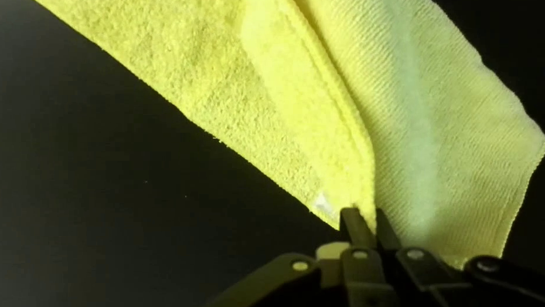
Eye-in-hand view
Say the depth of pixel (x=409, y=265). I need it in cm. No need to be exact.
Approximately 12 cm.
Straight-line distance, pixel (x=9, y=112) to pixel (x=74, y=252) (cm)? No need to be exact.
Approximately 12 cm.
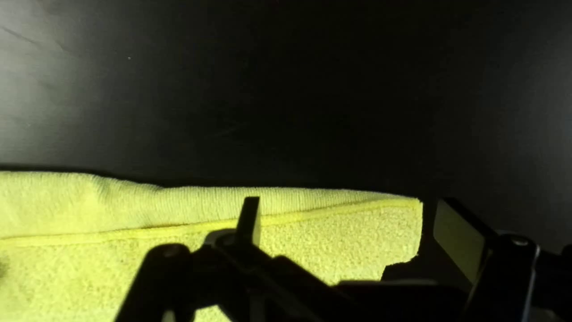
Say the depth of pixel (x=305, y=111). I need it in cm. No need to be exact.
Approximately 21 cm.
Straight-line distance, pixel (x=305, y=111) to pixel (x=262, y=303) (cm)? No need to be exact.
Approximately 14 cm.
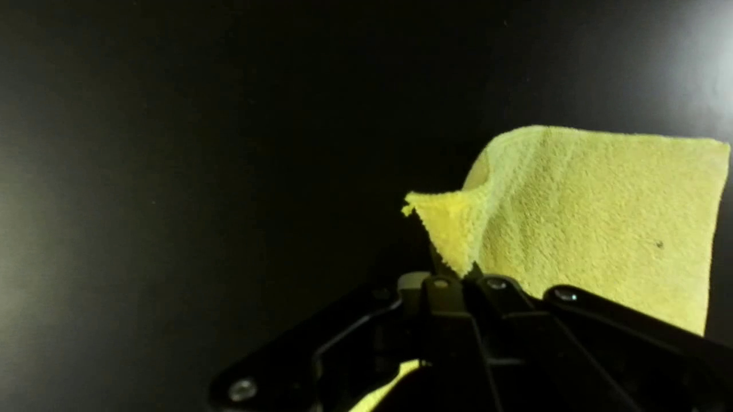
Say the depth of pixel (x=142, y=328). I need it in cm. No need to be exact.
Approximately 22 cm.
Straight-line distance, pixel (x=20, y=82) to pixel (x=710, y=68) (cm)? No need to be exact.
Approximately 42 cm.
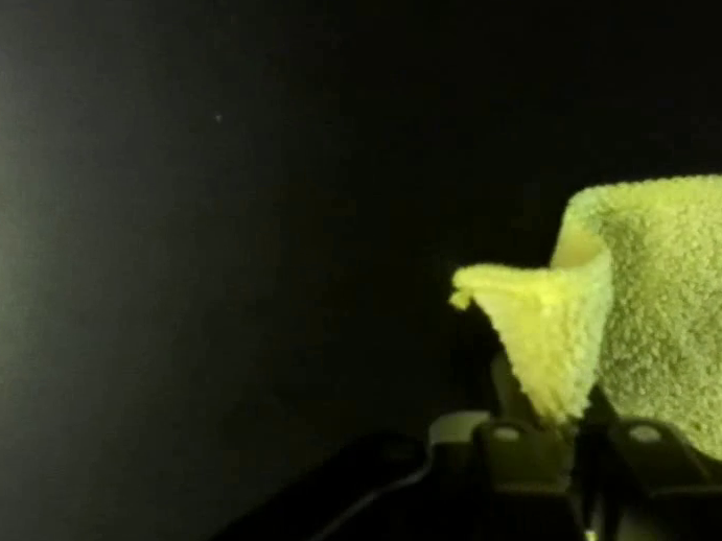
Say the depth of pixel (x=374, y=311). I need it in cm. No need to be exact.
Approximately 17 cm.
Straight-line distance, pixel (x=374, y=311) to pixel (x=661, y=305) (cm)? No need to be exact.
Approximately 6 cm.
